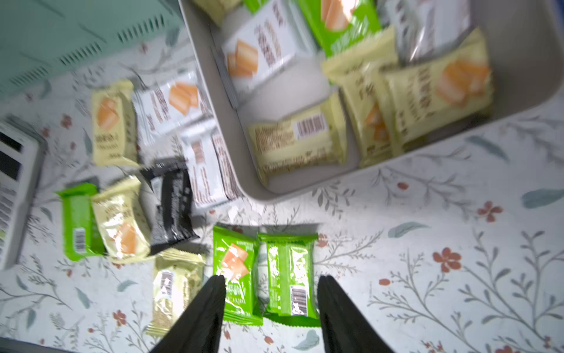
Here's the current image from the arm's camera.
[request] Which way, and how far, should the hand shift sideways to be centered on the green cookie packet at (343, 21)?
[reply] 5.0 cm right
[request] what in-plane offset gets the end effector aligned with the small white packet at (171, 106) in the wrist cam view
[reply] 10.0 cm left; 5.6 cm up
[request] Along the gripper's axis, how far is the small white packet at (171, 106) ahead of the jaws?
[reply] 13.4 cm
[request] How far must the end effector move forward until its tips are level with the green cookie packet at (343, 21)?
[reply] 11.2 cm
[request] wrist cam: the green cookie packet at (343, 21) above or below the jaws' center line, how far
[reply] 11.6 cm up
